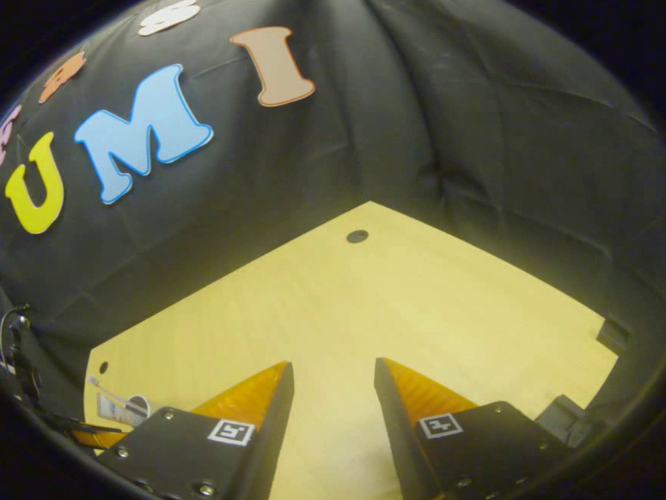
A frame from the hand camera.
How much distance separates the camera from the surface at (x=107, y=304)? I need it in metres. 0.540
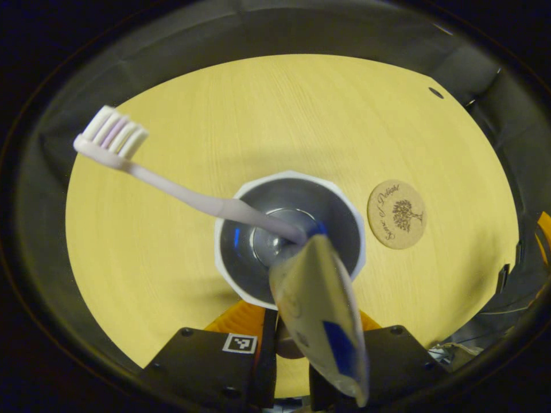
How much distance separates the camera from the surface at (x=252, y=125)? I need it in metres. 0.248
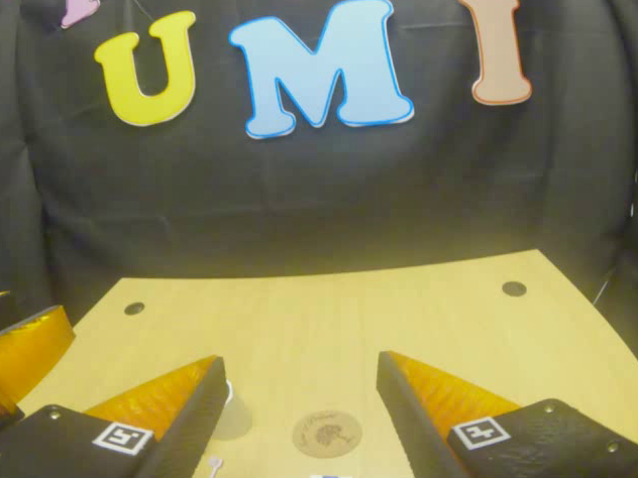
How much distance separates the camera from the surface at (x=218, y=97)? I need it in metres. 0.567
